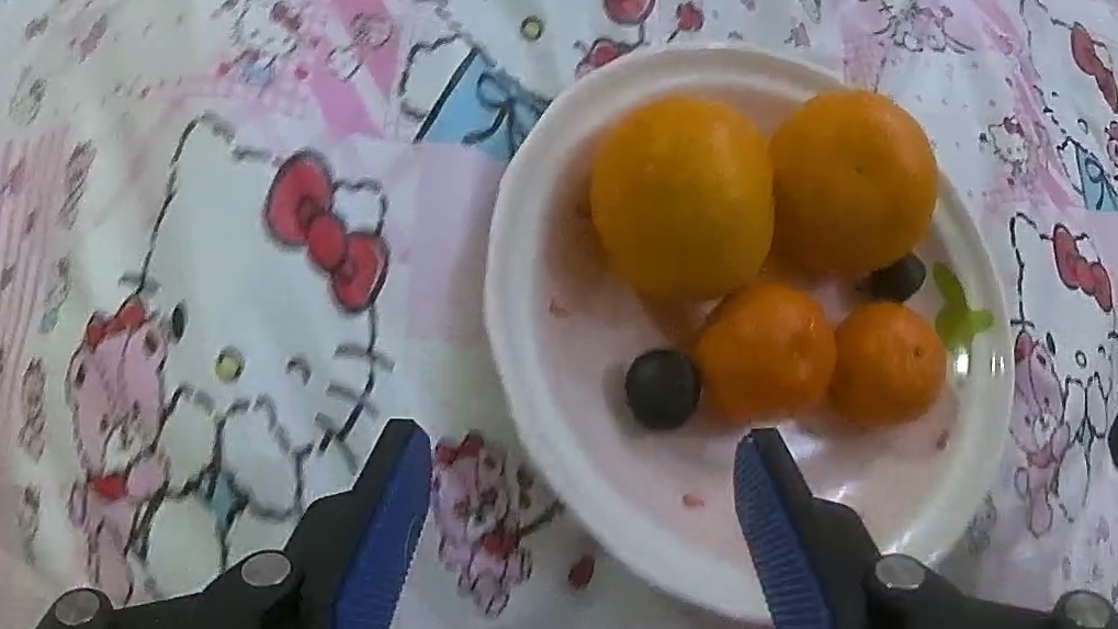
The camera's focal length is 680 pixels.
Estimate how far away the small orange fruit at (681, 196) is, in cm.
19.4
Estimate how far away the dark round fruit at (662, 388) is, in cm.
20.4
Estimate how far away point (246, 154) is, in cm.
17.1
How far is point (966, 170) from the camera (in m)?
0.266
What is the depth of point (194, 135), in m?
0.168
